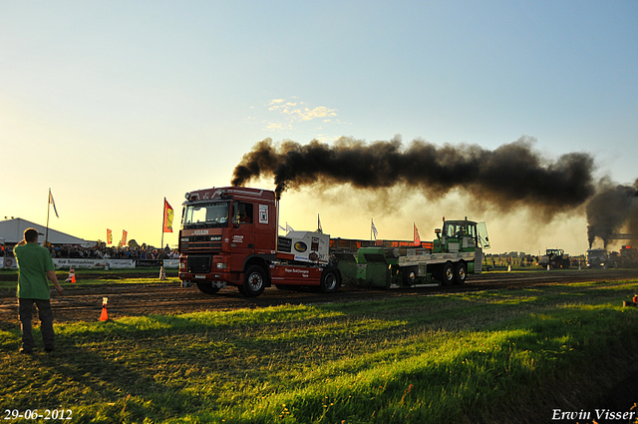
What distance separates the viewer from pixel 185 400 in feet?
16.1

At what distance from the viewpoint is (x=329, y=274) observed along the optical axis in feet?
61.4

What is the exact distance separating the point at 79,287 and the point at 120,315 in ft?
31.3

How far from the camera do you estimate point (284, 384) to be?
5520 mm

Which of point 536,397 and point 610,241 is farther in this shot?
point 610,241

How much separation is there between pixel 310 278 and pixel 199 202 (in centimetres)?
552

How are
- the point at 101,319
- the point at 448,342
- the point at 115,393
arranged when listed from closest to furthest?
the point at 115,393 < the point at 448,342 < the point at 101,319

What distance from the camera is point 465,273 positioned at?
23.6m

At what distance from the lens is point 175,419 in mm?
4184

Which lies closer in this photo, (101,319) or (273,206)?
(101,319)

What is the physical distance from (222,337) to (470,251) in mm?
18675

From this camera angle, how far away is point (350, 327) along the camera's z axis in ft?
32.3

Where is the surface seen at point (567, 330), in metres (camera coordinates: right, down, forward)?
(5.37, 2.56, 9.28)

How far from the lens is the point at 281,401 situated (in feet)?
15.2

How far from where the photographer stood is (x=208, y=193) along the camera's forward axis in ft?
50.7

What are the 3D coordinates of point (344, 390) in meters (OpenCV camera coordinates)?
(0.30, 2.08, 5.00)

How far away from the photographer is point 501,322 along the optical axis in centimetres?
1062

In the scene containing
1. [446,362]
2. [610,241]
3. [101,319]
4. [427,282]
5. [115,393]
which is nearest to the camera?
[115,393]

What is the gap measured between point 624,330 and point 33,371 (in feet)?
38.8

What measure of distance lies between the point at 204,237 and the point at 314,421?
11.8 metres

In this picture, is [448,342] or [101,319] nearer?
[448,342]

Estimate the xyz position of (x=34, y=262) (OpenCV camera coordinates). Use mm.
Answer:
(-4508, 805, 6809)

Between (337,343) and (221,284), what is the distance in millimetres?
8051
